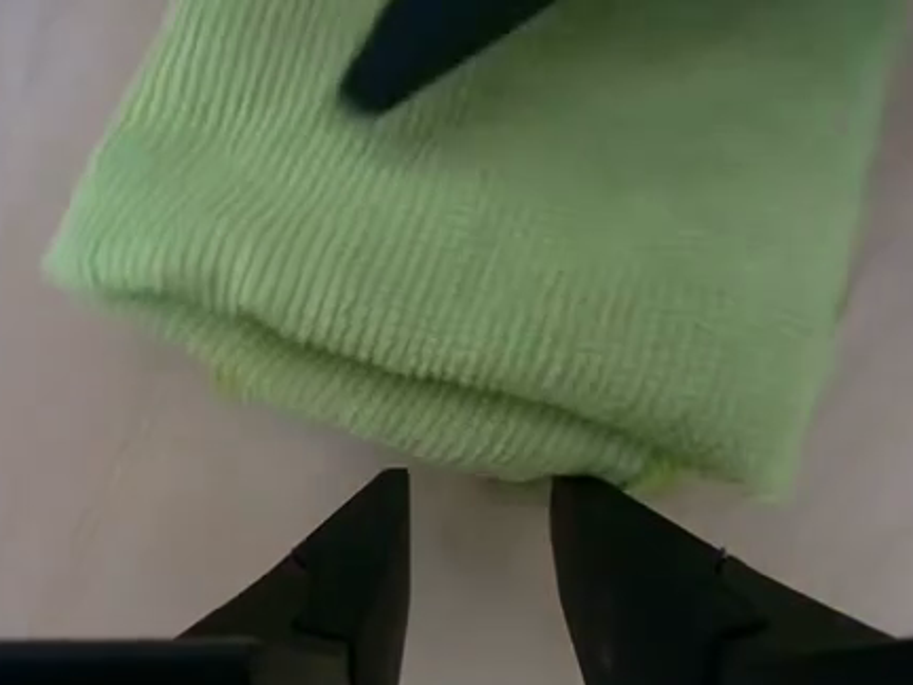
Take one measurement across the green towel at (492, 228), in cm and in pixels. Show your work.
True span ≈ 12.2 cm
Edge pixels: (73, 207), (848, 247)
Span in pixels = √((848 - 73)² + (247 - 207)²) = 776 px
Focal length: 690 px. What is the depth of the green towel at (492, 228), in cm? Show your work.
Distance = focal length · true span / span in pixels = 690 · 12.2 / 776 = 10.8 cm
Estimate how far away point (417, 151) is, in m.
0.102
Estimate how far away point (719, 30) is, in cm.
10.8
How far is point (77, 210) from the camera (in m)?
0.103
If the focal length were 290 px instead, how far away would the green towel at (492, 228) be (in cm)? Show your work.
Distance = focal length · true span / span in pixels = 290 · 12.2 / 776 = 4.6 cm
